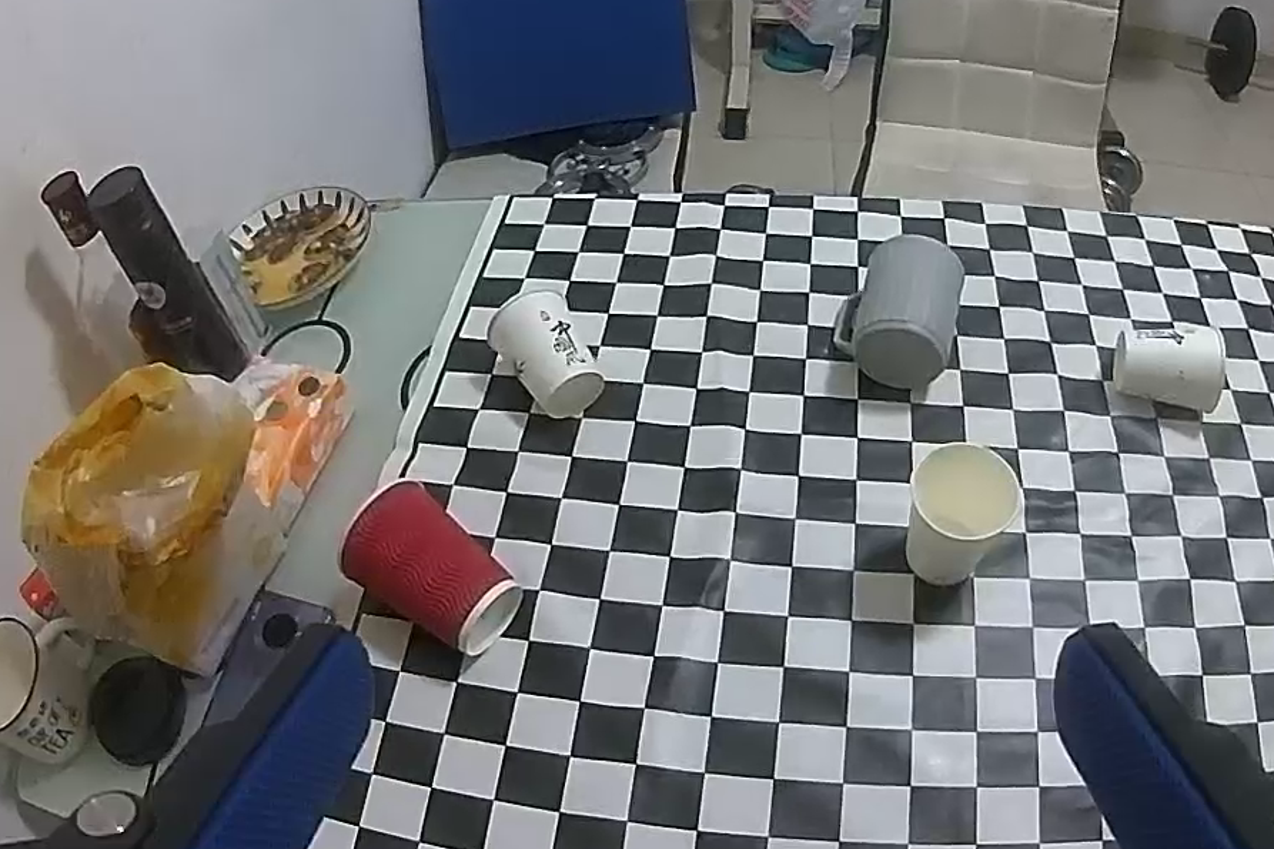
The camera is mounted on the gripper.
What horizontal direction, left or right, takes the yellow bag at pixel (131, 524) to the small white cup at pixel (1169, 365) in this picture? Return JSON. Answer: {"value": "right"}
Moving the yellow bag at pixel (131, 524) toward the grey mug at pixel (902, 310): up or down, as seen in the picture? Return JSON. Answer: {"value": "up"}
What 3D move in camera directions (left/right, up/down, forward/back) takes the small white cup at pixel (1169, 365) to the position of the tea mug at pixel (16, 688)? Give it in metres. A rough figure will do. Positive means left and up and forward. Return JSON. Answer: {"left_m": 0.89, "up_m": -0.24, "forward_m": -0.19}
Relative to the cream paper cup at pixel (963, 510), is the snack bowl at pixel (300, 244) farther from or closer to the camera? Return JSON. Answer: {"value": "farther"}
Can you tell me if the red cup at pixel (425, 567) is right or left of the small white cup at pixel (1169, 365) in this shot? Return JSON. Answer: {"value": "left"}
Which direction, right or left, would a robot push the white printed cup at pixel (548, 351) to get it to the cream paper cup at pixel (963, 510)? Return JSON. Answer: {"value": "right"}
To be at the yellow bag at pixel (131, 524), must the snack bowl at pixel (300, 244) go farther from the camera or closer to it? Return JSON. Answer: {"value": "closer"}
